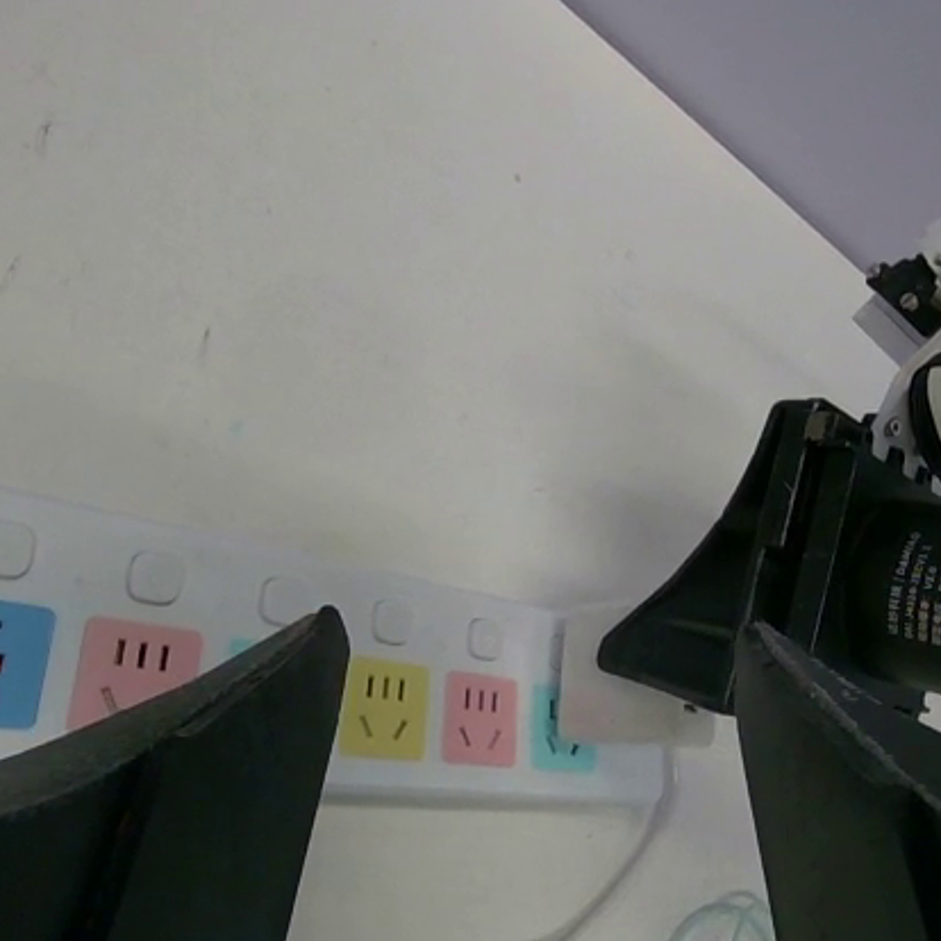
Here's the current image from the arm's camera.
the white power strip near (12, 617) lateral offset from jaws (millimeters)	left: 150
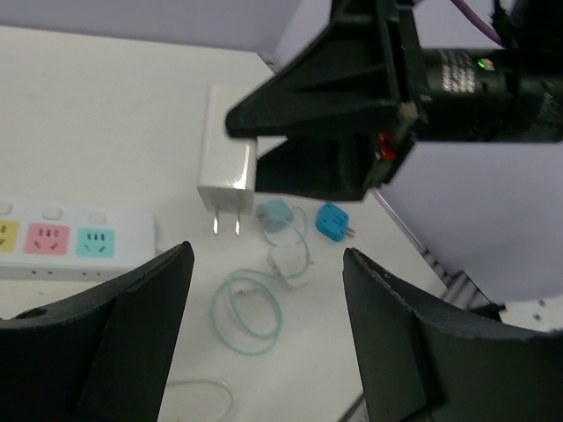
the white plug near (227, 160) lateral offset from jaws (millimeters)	left: 20
